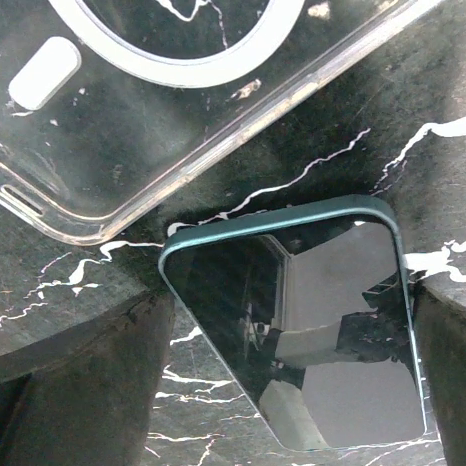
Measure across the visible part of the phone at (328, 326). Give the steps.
Actual span ≈ 7.0 cm
Opposite edges: (213, 348), (410, 312)
Span in the image = √((410 − 213)² + (348 − 312)²) = 200 px
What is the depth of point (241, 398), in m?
0.195
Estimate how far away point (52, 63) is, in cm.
9.7
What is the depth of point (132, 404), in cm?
11.4
